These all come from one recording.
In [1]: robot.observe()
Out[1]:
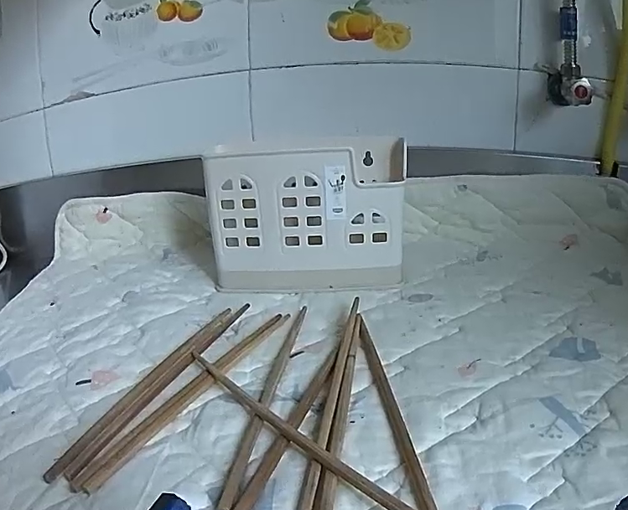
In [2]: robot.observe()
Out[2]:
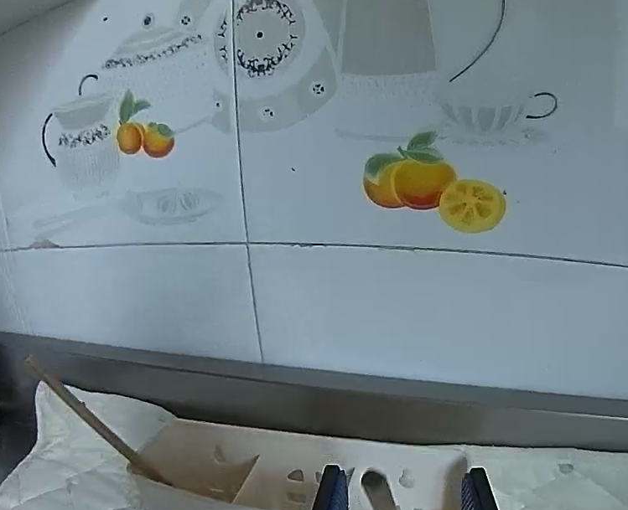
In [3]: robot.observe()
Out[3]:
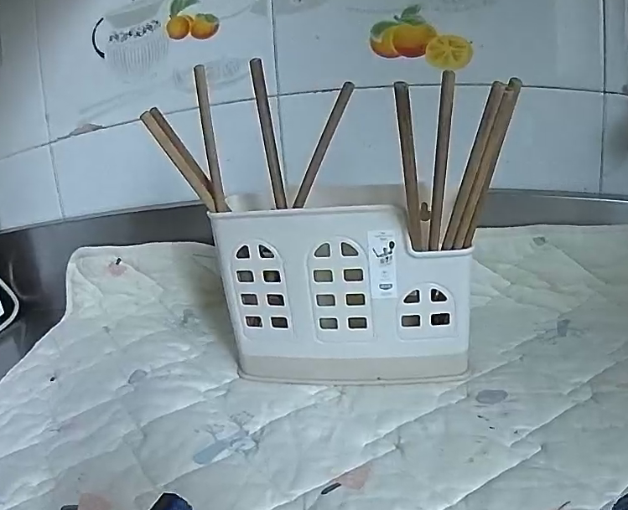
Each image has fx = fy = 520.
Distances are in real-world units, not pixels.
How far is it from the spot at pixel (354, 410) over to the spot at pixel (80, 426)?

23.0 cm

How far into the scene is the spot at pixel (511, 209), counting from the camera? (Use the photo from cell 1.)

60.3 cm

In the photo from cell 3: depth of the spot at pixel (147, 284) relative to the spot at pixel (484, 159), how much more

30.3 cm

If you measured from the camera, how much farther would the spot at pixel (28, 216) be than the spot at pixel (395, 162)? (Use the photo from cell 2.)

15.6 cm

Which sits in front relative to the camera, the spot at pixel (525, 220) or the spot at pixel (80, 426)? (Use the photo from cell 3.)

the spot at pixel (80, 426)

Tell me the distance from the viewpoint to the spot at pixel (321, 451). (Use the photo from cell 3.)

32.4 cm

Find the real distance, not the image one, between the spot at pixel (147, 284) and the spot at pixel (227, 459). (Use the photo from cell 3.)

32.6 cm

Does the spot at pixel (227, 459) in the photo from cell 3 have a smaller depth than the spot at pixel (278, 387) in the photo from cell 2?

yep

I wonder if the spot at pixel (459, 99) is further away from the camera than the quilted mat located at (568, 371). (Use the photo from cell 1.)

yep

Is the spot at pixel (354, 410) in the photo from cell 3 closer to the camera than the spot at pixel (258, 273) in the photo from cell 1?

yep

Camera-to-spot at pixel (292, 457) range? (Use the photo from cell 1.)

29.5 cm

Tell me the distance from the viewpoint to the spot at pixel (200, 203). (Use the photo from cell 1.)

66.7 cm

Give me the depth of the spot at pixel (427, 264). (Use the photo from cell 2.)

36.9 cm

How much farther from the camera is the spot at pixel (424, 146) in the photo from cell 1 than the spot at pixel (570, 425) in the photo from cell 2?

29.8 cm

